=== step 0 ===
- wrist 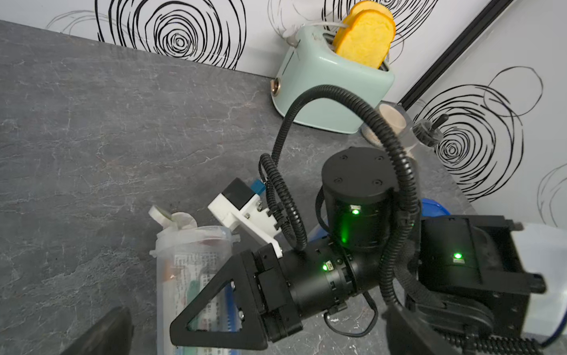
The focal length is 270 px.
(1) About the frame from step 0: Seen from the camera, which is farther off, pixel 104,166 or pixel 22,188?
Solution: pixel 104,166
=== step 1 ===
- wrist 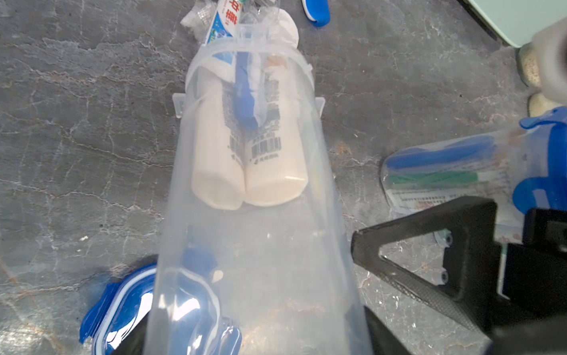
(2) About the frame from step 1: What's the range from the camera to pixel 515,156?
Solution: approximately 21.5cm
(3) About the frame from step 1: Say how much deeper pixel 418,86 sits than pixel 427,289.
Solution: approximately 20.8cm
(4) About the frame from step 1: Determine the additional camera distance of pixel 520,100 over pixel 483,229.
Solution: approximately 35.7cm
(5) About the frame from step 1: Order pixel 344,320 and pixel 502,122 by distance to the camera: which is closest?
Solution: pixel 344,320
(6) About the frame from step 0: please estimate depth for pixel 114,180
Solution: approximately 35.9cm
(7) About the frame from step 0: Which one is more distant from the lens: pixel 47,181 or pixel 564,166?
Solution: pixel 564,166
